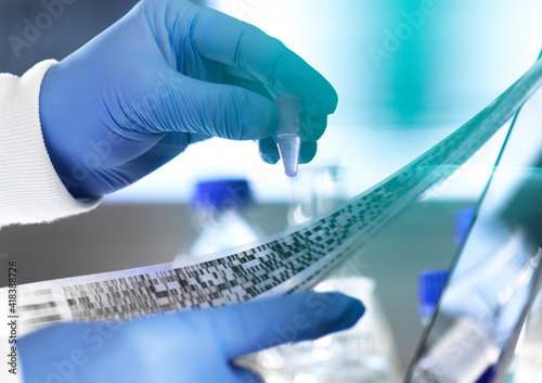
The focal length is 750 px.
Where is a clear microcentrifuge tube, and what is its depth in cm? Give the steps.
Pixel: (288, 131)
Edges: (287, 94), (291, 176)
Size in the image = sqrt((291 - 287)^2 + (176 - 94)^2) = 82 px
Actual size ≈ 3.8 cm
Depth = focal length * actual size / size in the image = 750 * 3.8 / 82 = 34.8 cm
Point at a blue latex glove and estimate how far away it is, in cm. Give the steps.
Pixel: (180, 341)
Edges: (24, 364), (362, 311)
Size in the image = sqrt((362 - 24)^2 + (364 - 311)^2) = 342 px
Actual size ≈ 16.6 cm
Depth = focal length * actual size / size in the image = 750 * 16.6 / 342 = 36.4 cm
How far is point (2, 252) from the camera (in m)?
0.438
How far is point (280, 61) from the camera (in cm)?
35.4
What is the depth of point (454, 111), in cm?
34.4
